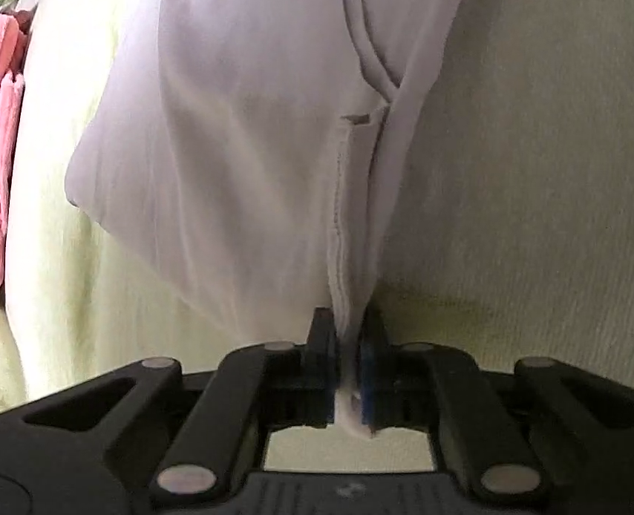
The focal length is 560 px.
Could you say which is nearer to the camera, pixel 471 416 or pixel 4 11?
pixel 471 416

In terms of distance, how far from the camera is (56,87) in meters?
0.54

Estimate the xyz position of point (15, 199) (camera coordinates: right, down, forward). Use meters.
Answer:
(-0.427, -0.069, 0.698)

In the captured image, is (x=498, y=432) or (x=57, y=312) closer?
(x=498, y=432)

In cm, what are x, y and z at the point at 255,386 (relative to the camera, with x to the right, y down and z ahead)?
(-1.0, 2.2, 9.2)

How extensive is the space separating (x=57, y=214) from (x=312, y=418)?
0.50 m

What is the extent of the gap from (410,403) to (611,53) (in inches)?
3.38

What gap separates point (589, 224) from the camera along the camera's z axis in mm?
112

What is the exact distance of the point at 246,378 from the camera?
9.4 cm

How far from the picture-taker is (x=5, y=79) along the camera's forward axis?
26.00 inches

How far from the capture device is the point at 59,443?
0.07 meters

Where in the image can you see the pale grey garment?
[250,25]

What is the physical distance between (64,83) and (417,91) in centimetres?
48.2

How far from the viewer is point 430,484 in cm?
6.4

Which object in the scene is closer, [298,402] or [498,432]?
[498,432]

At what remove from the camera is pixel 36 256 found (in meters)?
0.59

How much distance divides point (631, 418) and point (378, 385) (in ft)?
0.16

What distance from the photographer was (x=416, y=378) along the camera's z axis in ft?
0.34
